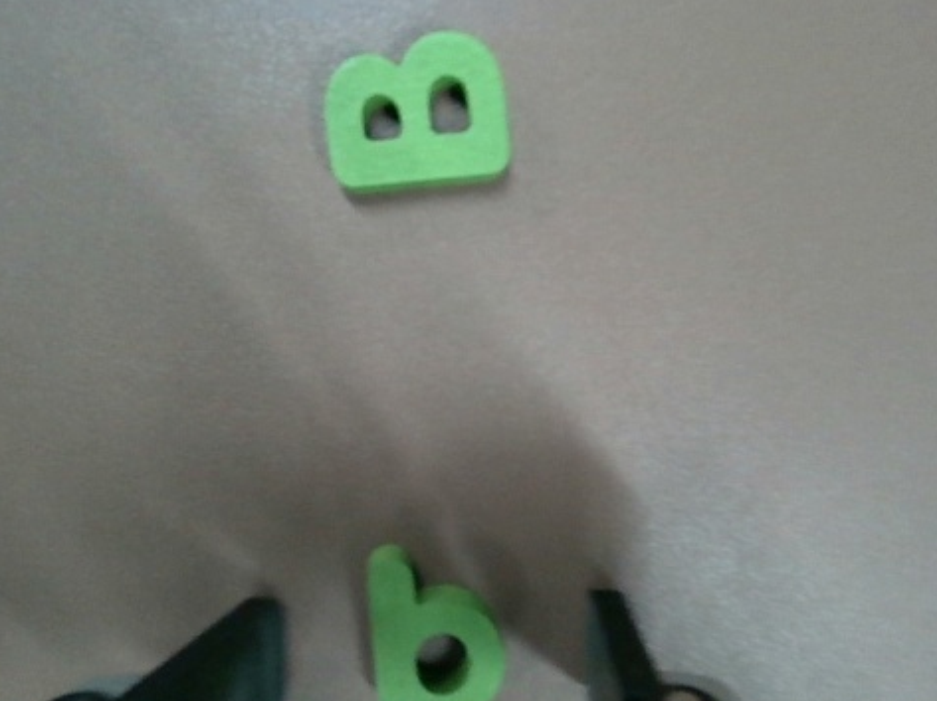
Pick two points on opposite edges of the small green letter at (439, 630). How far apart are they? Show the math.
Physical span ≈ 2.2 cm
Edge pixels: (373, 636), (494, 626)
Apparent span = √((494 - 373)² + (636 - 626)²) = 121 px
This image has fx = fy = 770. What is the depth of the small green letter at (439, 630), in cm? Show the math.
Depth = focal length × physical span / apparent span = 770 × 2.2 / 121 = 14.0 cm
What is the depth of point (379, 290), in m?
0.141
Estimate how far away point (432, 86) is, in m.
0.132
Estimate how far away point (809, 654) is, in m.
0.156
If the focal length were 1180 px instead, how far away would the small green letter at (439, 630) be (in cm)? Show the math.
Depth = focal length × physical span / apparent span = 1180 × 2.2 / 121 = 21.5 cm
